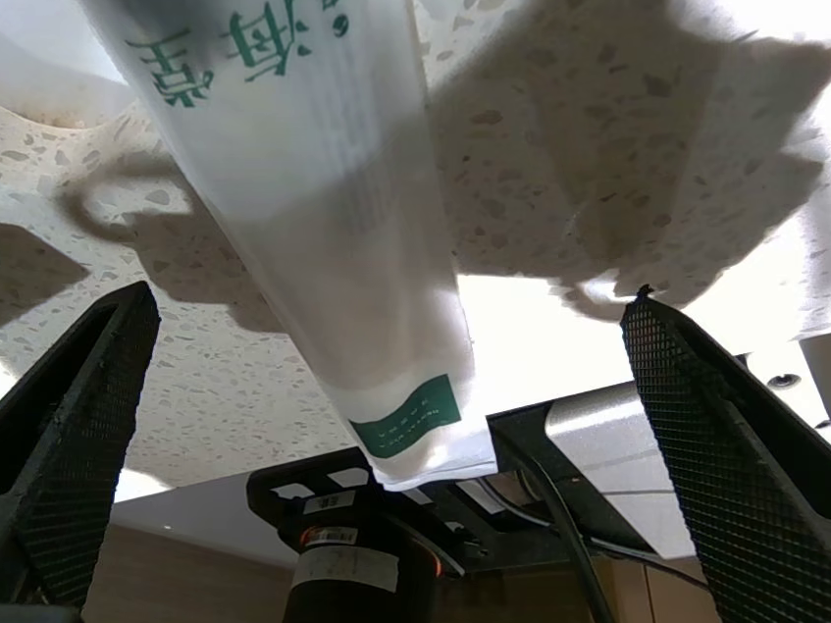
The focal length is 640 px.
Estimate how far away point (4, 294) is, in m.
0.14
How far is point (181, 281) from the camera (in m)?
0.14
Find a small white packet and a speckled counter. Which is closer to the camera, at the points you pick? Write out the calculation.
Small white packet: at (339, 229), depth: about 9.8 cm
Speckled counter: at (181, 395), depth: about 18.8 cm
Depths: 9.8 < 18.8
Closer: small white packet
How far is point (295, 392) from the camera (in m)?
0.18
